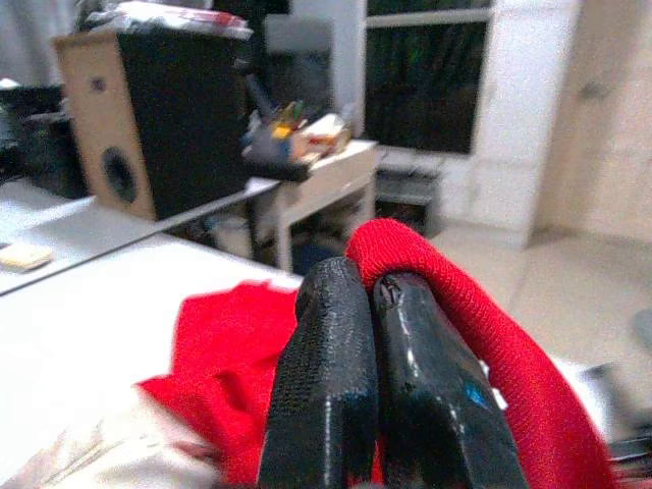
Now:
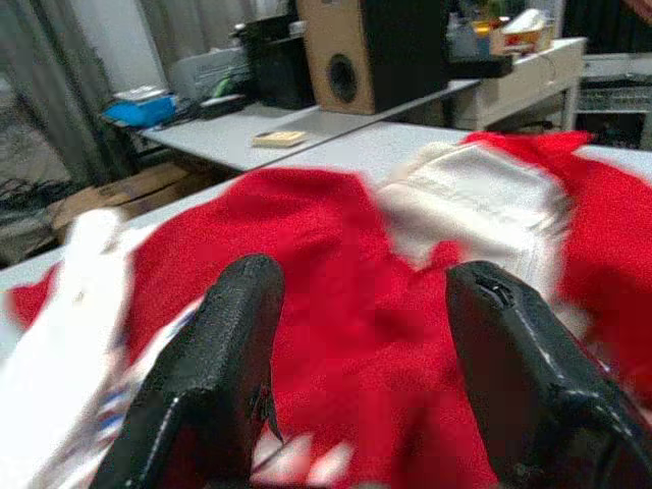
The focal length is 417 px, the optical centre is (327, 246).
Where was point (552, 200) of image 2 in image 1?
out of view
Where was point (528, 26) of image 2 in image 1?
[327, 131]
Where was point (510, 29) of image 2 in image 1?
[311, 131]
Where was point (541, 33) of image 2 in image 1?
[339, 136]
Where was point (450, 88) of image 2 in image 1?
[248, 190]
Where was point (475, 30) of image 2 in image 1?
[276, 131]
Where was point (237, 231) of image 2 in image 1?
out of view
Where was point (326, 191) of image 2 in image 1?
out of view
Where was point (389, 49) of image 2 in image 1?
[173, 151]
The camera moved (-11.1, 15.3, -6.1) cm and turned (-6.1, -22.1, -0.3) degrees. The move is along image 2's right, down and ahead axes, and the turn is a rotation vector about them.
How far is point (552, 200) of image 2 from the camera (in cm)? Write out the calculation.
In image 1: out of view, so can't triangulate
Depth ≈ 29.8 cm
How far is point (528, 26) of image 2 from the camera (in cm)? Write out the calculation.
In image 1: (327, 131)
Lens distortion: small
With the camera's turn undone = (327, 131) rotated by (6.1, 22.1, 0.3) degrees = (501, 70)
Disparity in y = 70 − 26 = 44 px
Pixels from centre = 70 − 246 = -176 px
Depth = (focal length × move down − pixels from centre × move ahead) / disparity = (417 × 15.3 − (-176) × (-6.1)) / 44 = (6380.1 − 1073.6) / 44 = 5306.5 / 44 = 120.6 cm
